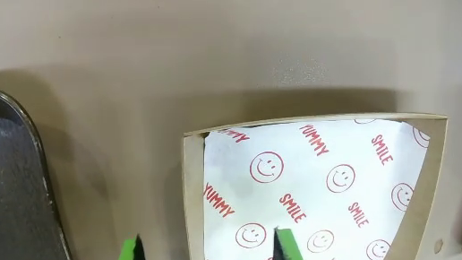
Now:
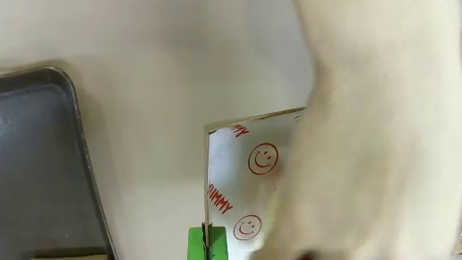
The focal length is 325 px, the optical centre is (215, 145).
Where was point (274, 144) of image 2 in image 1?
moved
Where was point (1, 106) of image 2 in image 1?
out of view
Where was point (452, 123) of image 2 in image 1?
out of view
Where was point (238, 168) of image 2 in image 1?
moved
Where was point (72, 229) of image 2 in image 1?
out of view
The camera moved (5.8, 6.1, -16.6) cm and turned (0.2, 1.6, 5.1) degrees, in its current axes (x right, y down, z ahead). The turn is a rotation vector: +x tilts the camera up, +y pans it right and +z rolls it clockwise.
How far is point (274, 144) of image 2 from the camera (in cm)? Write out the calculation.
Same point in image 1: it moved, so can't triangulate
Depth: about 16.0 cm
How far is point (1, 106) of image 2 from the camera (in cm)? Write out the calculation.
Same point in image 1: out of view, so can't triangulate
Depth: about 30.8 cm
